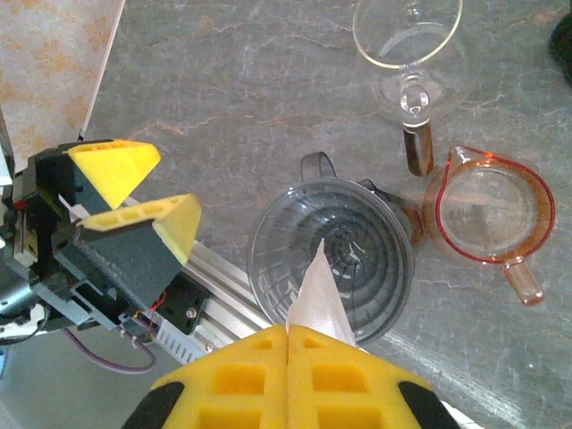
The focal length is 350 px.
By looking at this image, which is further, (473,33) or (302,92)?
(302,92)

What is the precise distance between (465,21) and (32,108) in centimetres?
62.7

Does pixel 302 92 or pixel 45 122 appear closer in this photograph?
pixel 302 92

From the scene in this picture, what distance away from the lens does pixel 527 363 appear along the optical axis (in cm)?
31.1

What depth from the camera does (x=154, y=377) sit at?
50.3 cm

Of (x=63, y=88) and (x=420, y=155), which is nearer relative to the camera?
(x=420, y=155)

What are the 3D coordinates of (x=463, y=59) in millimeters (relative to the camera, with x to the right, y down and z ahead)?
(167, -146, 332)

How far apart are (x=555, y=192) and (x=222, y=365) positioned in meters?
0.340

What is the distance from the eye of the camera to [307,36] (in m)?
0.401

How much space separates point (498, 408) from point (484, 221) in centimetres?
17.4

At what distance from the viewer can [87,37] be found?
0.581 m

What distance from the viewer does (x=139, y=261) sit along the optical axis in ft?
0.607

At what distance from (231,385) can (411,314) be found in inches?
12.59

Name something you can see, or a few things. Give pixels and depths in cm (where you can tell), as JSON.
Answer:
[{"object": "orange-rimmed measuring cup", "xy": [492, 214], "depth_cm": 32.2}, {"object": "white paper coffee filter", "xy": [317, 290]}, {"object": "smoke-grey dripper", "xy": [268, 241], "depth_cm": 23.4}]

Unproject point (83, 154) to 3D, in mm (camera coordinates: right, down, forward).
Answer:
(-152, -42, 255)

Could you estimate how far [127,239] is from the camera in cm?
17.6

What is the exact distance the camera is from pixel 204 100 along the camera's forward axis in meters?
0.466

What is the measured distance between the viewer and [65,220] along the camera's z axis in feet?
0.742
